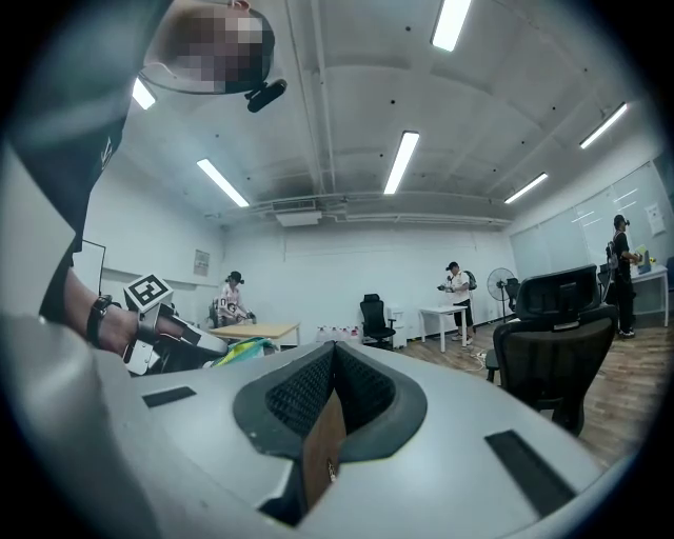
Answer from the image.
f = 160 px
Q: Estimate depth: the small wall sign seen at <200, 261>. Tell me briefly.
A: Roughly 306 cm from the viewpoint.
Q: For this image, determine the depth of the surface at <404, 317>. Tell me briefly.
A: Approximately 330 cm.
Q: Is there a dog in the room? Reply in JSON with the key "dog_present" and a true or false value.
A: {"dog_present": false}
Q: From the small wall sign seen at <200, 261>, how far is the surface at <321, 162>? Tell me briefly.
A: Best guess: 347 cm.
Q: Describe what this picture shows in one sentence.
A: A fisheye view from a gripper shows a white-walled room with tables, black office chairs and several people wearing headgear, with one person leaning in close at the left.
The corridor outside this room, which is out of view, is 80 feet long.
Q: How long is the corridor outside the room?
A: 80 feet
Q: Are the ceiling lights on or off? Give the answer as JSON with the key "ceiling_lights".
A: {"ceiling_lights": "on"}
